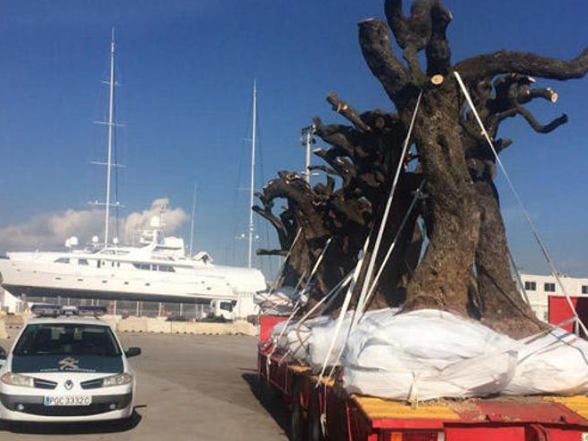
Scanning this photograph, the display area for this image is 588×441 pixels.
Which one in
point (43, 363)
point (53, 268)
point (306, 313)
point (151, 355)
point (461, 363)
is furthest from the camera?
point (53, 268)

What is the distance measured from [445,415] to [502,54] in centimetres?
448

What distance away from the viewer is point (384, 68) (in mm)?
9107

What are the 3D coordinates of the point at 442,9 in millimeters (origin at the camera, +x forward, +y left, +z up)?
(8125, -1617, 2301)

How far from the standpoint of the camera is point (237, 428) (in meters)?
11.1

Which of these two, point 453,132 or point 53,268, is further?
point 53,268

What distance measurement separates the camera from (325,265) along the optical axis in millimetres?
16744

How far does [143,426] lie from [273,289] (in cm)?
933

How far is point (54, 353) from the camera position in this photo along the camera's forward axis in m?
10.7

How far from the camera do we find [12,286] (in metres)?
79.0

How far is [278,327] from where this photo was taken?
1411 centimetres

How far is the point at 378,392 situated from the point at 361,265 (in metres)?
3.92

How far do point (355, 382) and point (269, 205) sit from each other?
54.2 ft

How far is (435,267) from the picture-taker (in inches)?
331

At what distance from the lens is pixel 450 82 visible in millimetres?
8327

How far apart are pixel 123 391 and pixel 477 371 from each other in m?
5.57

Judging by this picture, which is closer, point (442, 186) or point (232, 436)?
point (442, 186)

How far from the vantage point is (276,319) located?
54.7ft

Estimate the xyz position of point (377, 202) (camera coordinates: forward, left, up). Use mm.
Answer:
(12409, -1386, 296)

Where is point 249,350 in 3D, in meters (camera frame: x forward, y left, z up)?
(33.24, 2.00, -5.78)

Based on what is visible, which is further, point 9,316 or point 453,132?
point 9,316

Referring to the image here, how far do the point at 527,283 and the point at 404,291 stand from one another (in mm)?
65179

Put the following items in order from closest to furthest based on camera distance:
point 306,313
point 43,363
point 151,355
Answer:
point 43,363 → point 306,313 → point 151,355
